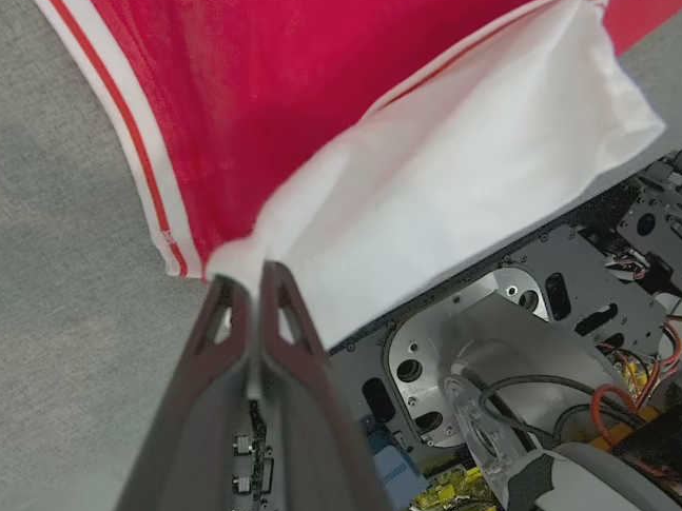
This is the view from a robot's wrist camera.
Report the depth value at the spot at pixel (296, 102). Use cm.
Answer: 20.7 cm
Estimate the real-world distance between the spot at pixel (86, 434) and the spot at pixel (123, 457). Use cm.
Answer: 2.3 cm
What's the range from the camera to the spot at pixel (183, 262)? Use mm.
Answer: 214 mm
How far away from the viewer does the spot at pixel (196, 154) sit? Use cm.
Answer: 19.7 cm
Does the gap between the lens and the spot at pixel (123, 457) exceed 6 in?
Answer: yep
